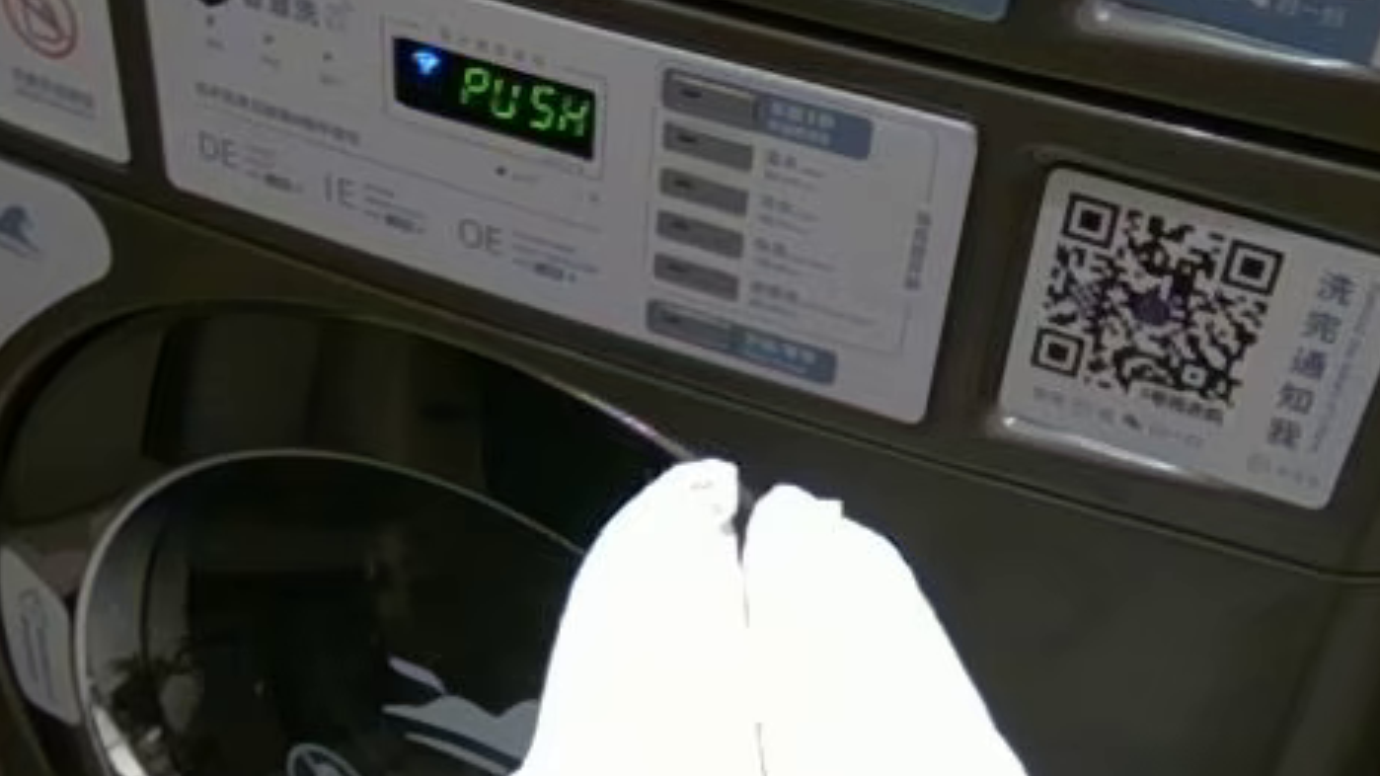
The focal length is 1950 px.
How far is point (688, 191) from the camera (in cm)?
59.2
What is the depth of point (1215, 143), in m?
0.509
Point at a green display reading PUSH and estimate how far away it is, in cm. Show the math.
Pixel: (448, 84)
Edges: (395, 69), (595, 127)
Size in the image = √((595 − 395)² + (127 − 69)²) = 208 px
Actual size ≈ 6.8 cm
Depth = focal length × actual size ÷ size in the image = 1950 × 6.8 ÷ 208 = 63.8 cm
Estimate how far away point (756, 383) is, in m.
0.630
